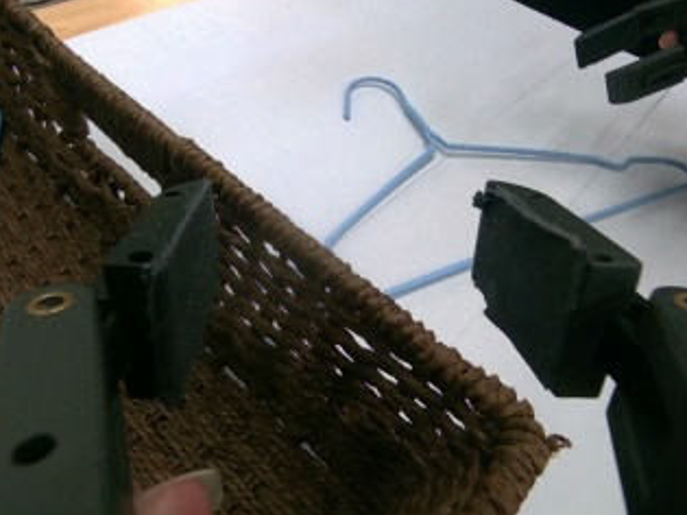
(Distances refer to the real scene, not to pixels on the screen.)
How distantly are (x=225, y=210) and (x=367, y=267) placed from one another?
0.460 ft

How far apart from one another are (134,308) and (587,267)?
0.246ft

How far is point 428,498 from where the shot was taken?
0.146 m

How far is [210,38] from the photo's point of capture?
1.356 feet

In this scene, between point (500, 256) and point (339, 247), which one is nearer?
point (500, 256)

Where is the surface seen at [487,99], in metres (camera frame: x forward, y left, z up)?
(0.426, -0.127, 0.140)

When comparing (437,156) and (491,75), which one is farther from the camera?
(491,75)

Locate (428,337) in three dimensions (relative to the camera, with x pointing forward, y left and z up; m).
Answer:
(0.128, -0.023, -0.021)

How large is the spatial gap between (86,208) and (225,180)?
15.5cm

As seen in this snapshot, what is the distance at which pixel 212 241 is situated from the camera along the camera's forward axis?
0.353ft

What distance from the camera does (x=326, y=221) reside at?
30.7 centimetres

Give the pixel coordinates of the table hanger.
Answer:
(465, 160)

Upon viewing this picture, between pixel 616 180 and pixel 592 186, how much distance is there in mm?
27

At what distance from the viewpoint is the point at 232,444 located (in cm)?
21.1

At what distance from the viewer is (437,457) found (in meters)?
0.143

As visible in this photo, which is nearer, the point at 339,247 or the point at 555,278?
the point at 555,278

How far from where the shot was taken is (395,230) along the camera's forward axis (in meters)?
0.313

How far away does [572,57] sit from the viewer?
1.640 ft
